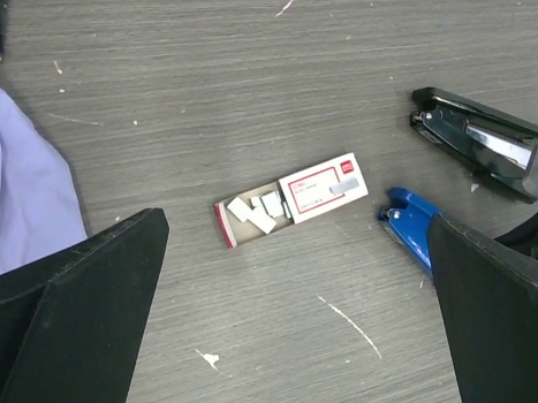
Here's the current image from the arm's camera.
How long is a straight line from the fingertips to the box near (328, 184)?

224 millimetres

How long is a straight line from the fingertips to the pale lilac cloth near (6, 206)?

242 millimetres

